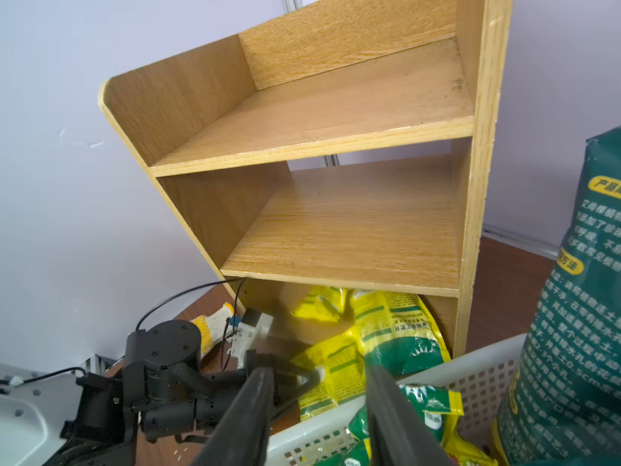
The white basket at x=468, y=371 has a depth from the camera of 26.3 cm.
The shelf at x=347, y=225 has a depth from the camera of 37.5 cm.
The yellow fertilizer bag at x=386, y=322 has a depth from the camera of 38.7 cm.
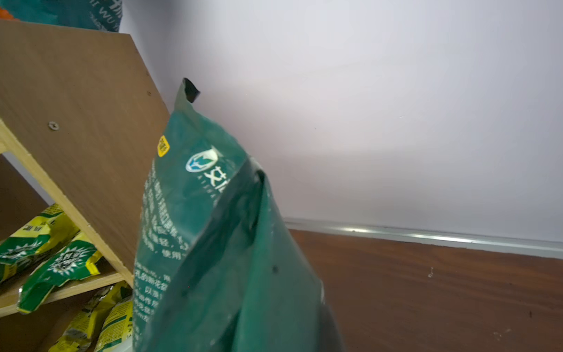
The spot at pixel x=291, y=53 has a depth from the camera of 35.9 cm.
The spot at pixel x=393, y=75 has a depth from the camera of 31.3 cm.
The spot at pixel x=356, y=251 has a depth from the camera of 41.4 cm.
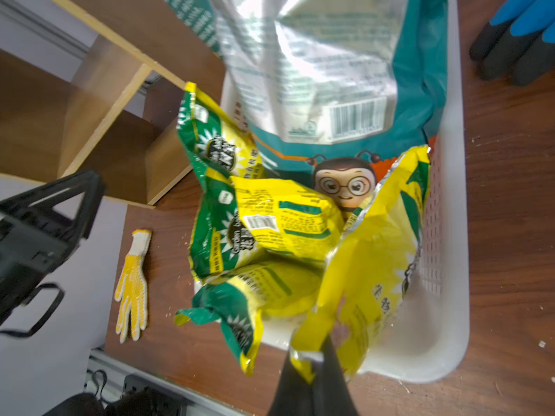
The white basket at x=459, y=234 has a depth from the camera of 14.5 cm.
The spot at pixel x=244, y=71 has a depth from the camera of 16.0 cm.
The spot at pixel x=208, y=380 has a depth from the camera of 37.7 cm.
